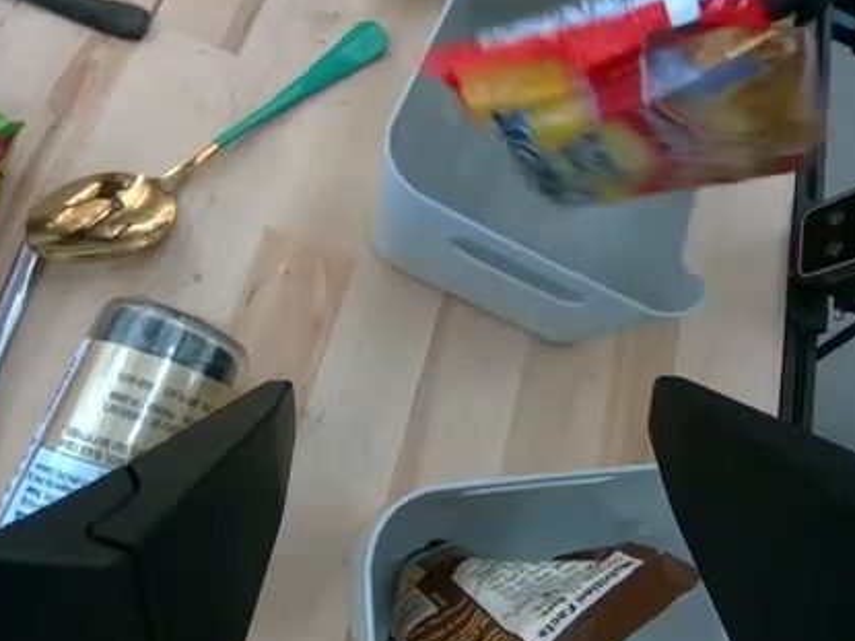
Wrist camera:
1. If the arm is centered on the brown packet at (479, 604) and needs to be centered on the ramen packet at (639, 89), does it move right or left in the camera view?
right
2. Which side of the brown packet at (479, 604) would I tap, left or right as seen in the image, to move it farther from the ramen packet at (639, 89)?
right
